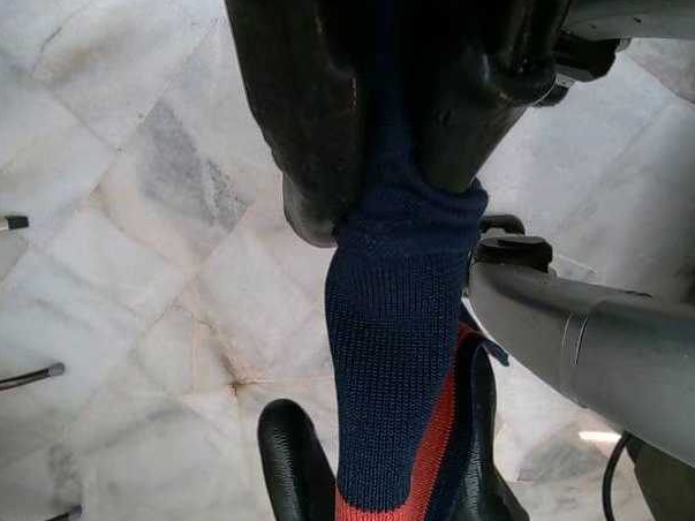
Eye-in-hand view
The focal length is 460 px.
Question: Please tell me the depth of pixel (258, 292) as seen from the camera. Tell me briefly.
Answer: About 885 mm from the camera.

Question: Who is nearer to the camera, pixel (310, 348) or pixel (136, 77)? Tell me briefly.
Answer: Pixel (136, 77) is nearer.

Question: the depth at pixel (610, 256)? Tell me briefly.
Answer: 846 mm.

Question: Depth estimate for pixel (403, 271), please. Tell me briefly.
Answer: Close to 76 mm.

Question: Estimate depth: pixel (65, 227). Tell me briefly.
Answer: 879 mm or so.

Question: Give the depth of pixel (531, 170) relative to the camera. Tell me briefly.
Answer: Depth: 799 mm.

